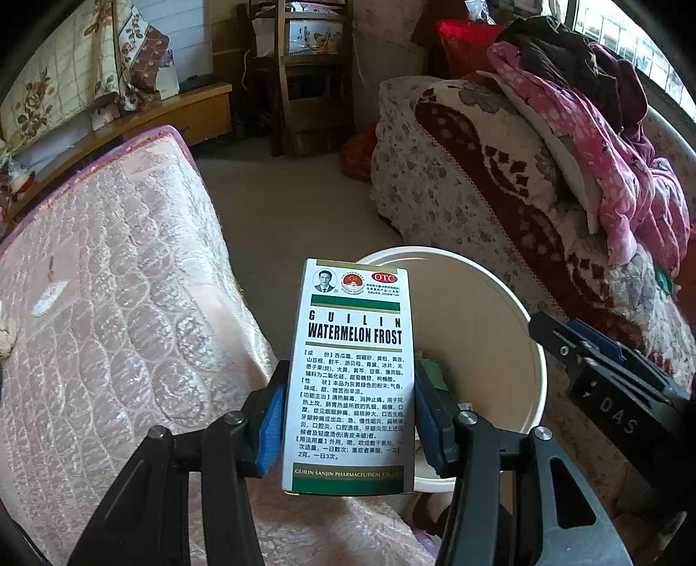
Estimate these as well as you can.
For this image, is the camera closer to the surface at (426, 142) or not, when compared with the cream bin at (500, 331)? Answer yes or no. no
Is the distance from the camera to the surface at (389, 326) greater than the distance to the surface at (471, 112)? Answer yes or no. no
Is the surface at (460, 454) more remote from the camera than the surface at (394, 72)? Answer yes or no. no
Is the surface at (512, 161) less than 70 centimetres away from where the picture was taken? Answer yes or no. yes
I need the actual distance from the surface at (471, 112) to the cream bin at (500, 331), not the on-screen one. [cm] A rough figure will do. 42
